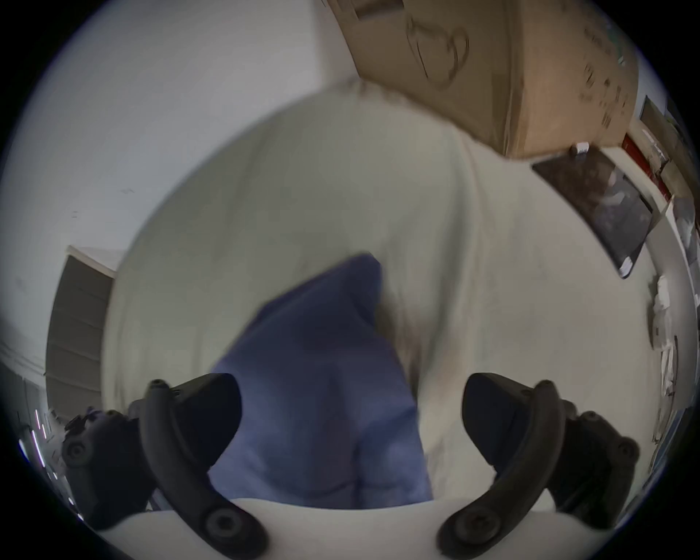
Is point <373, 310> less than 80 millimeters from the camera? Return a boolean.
false
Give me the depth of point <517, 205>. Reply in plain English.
Depth: 137 millimeters.
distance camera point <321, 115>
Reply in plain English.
Maybe 319 millimeters.
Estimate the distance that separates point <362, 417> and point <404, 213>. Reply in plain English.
It comes to 168 millimeters.
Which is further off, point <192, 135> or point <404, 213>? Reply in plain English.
Looks like point <192, 135>.
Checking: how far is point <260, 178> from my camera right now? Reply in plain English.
It's about 269 millimeters away.
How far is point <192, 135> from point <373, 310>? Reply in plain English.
Looks like 781 millimeters.
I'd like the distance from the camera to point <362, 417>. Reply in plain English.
136 millimeters or so.
